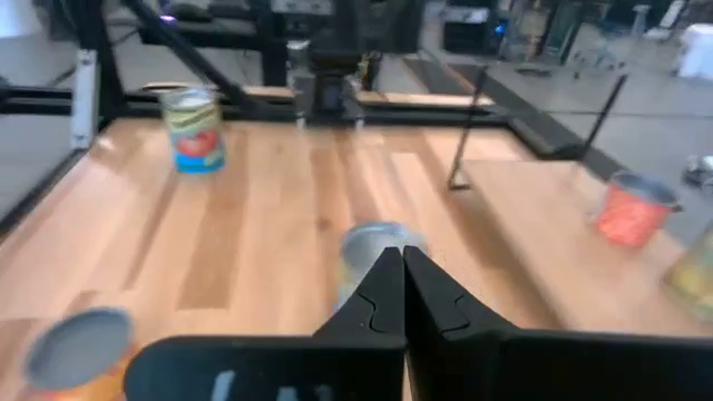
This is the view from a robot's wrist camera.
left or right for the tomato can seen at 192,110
Left
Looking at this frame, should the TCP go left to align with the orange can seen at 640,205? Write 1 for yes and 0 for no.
0
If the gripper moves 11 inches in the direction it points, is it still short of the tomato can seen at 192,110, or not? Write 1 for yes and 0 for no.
1
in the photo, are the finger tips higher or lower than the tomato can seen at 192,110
Lower
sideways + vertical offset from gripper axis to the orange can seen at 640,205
Right: 27.6 centimeters, then down: 7.7 centimeters
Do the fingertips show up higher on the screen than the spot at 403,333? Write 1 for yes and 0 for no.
1
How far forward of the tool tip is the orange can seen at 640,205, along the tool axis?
25.0 centimeters
